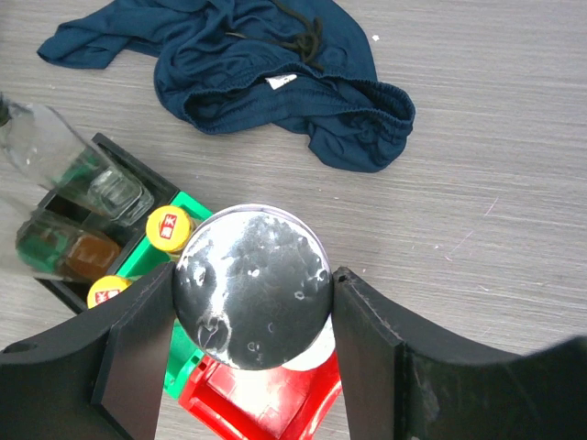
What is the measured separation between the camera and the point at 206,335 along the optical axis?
135 millimetres

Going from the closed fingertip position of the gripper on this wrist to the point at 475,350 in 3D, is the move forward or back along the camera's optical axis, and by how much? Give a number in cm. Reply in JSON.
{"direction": "back", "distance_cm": 7.6}

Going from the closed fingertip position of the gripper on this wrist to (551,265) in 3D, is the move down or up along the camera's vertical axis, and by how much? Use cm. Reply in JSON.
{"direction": "down", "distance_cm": 3.1}

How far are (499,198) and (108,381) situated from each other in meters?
0.496

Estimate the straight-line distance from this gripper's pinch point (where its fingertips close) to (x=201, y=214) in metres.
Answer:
0.263

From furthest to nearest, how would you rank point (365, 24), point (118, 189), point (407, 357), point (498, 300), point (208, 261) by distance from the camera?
point (365, 24) > point (498, 300) > point (118, 189) > point (208, 261) > point (407, 357)

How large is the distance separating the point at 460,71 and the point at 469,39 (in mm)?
47

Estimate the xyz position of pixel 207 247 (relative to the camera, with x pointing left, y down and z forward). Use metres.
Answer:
(0.029, 0.009, 0.132)

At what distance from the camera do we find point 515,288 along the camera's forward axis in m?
0.459

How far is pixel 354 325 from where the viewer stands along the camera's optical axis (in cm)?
10.4

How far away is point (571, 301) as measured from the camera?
456 mm

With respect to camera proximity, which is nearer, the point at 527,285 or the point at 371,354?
the point at 371,354

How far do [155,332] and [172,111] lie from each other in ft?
1.416

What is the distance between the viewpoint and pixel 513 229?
47.4cm

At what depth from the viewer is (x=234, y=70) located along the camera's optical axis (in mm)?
482

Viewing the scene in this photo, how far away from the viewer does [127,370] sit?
84 millimetres

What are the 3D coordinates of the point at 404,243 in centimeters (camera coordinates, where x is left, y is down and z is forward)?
(-12.7, 2.7, 47.1)

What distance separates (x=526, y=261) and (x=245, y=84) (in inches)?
14.84

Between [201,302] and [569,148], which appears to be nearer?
[201,302]

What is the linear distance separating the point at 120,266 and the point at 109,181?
0.086 meters

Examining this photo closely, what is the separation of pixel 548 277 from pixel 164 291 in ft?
1.544

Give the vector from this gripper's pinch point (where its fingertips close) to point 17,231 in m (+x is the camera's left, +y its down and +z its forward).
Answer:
(0.198, -0.011, 0.141)

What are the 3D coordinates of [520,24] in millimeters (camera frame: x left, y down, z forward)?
(-289, -251, 534)

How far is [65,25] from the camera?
20.47 inches

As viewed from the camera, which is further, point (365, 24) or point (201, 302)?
point (365, 24)

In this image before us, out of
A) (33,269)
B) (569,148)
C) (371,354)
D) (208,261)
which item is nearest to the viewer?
(371,354)

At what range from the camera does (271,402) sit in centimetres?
42.8
